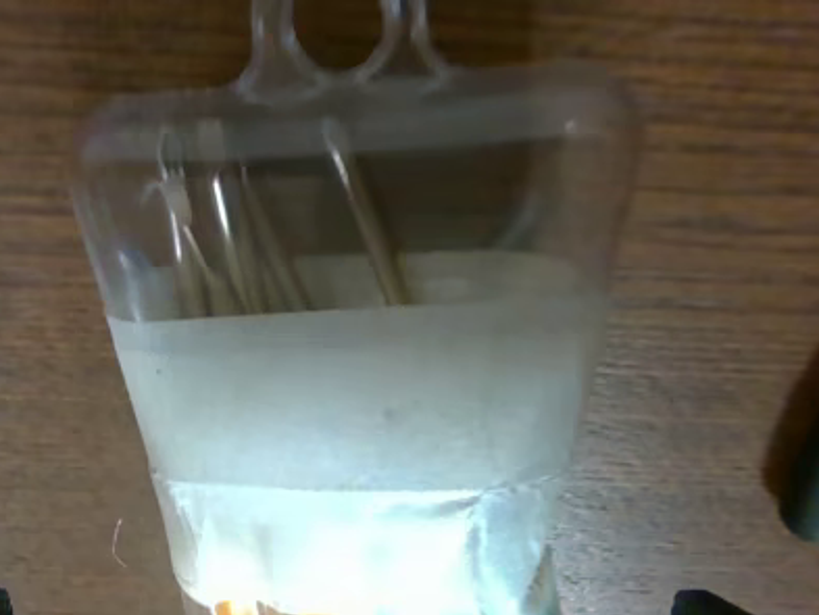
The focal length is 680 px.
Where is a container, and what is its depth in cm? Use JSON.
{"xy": [355, 570], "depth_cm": 9.9}
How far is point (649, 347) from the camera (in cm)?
12.3
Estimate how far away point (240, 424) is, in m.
0.088
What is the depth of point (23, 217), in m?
0.113
